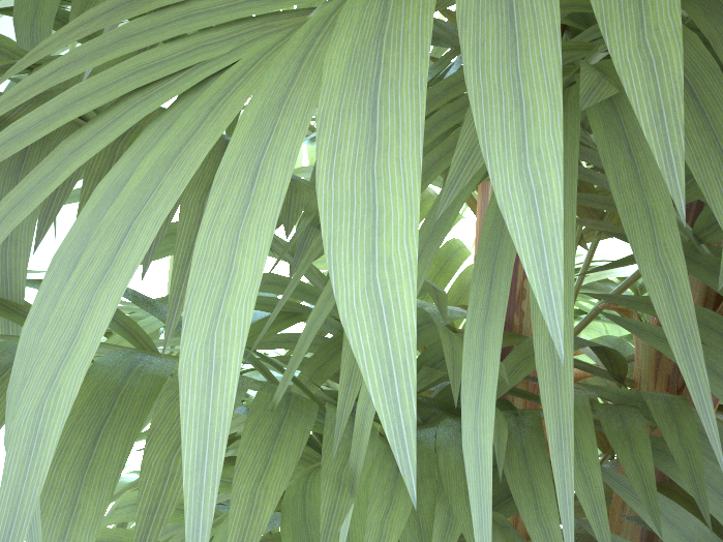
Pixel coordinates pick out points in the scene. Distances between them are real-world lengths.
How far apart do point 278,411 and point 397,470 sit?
47 millimetres

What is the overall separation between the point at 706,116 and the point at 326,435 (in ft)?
0.39

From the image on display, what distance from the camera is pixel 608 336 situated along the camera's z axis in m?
0.56

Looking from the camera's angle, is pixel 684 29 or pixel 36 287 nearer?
pixel 684 29

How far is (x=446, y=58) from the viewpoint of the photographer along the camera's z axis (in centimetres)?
27

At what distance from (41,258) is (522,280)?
1.27 meters

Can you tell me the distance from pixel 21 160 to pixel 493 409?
0.45 ft

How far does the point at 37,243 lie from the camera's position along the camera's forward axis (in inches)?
8.6

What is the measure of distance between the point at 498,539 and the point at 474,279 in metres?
0.11

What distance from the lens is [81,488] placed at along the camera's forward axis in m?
0.19

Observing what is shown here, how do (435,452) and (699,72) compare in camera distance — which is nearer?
(699,72)

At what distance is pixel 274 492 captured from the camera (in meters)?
0.21

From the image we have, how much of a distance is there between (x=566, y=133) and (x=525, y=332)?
178 millimetres

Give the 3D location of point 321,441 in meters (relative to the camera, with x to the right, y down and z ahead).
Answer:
(-0.02, 0.07, 0.38)

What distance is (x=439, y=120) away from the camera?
0.80 ft

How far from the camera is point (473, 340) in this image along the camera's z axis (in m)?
0.20

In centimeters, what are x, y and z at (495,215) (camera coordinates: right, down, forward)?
(3, -1, 21)

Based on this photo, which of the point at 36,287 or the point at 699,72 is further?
the point at 36,287

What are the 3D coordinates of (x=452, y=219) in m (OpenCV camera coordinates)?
(0.02, -0.01, 0.22)

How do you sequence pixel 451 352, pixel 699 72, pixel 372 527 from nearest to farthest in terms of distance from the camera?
pixel 699 72 → pixel 372 527 → pixel 451 352

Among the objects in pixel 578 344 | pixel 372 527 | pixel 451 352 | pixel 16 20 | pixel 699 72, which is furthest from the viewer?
pixel 578 344

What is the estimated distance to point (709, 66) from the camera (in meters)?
0.20

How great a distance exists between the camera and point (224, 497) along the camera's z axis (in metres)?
0.41
